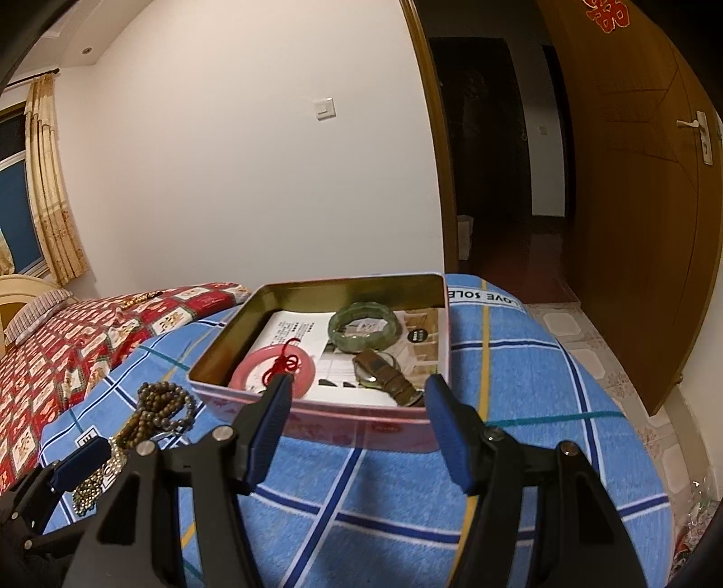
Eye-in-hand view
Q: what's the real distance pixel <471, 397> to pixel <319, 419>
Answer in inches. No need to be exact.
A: 4 in
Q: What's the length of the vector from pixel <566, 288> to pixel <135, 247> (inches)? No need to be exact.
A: 119 in
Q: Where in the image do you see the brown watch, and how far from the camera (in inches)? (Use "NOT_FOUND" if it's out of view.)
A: <383, 375>, 8 in
